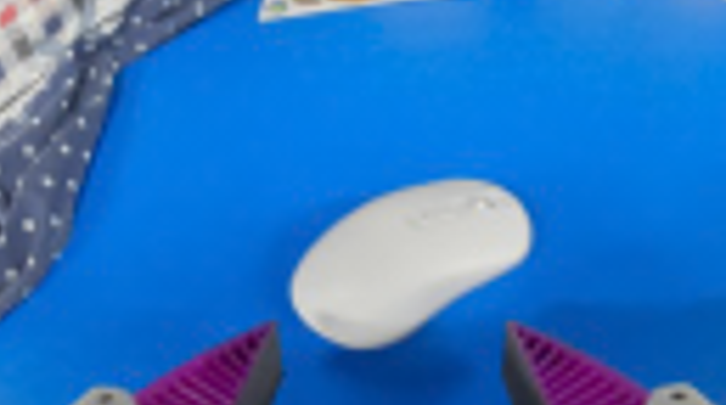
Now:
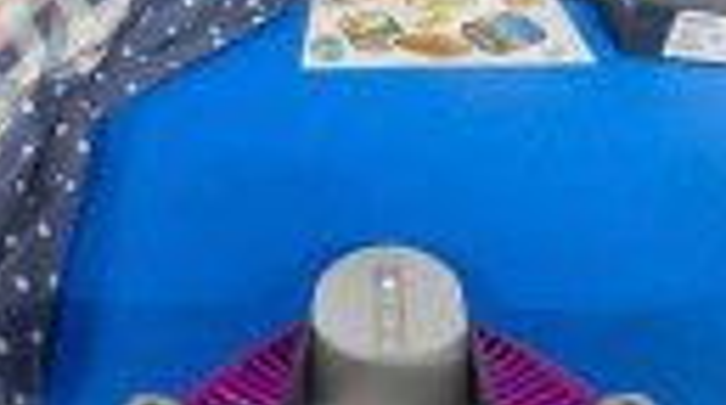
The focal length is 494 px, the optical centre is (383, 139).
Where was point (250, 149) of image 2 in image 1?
[223, 69]
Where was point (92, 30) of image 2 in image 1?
[112, 5]
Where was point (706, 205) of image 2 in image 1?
[559, 66]
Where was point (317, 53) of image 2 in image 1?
[270, 10]
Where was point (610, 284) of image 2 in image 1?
[466, 113]
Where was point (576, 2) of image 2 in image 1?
out of view
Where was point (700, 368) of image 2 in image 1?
[545, 163]
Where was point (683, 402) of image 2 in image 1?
[529, 184]
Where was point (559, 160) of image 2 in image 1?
[437, 48]
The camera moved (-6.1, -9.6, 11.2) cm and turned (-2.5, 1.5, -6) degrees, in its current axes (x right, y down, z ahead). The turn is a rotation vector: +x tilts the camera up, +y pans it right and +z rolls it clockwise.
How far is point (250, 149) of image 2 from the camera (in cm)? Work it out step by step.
Same point in image 1: (223, 69)
Lens distortion: too large to triangulate
Depth ~ 27.8 cm
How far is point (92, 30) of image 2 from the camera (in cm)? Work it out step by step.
Same point in image 1: (112, 5)
Lens distortion: too large to triangulate
Depth ~ 26.2 cm
